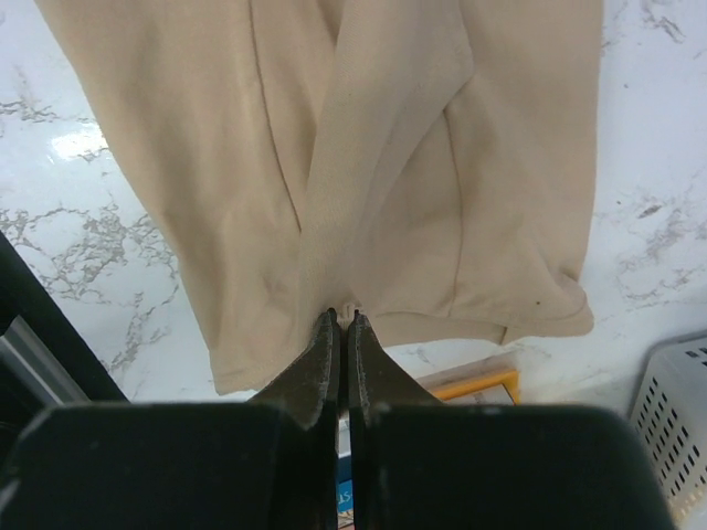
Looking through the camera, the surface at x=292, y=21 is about 19 centimetres away.
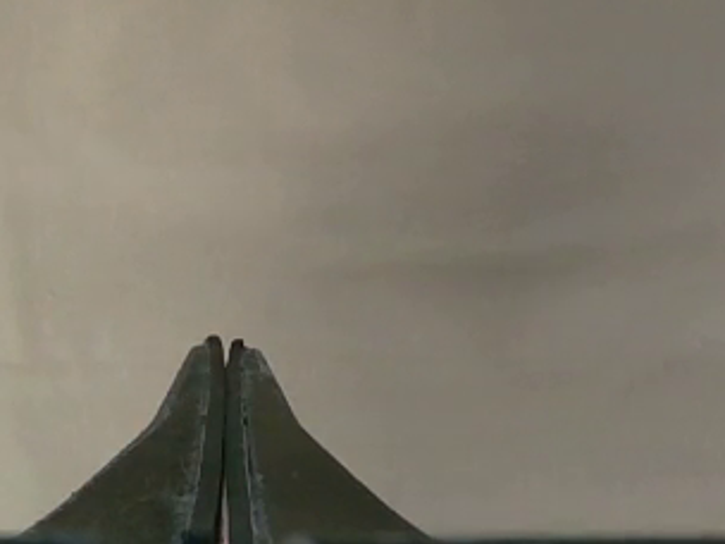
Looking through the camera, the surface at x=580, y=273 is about 19 centimetres away.
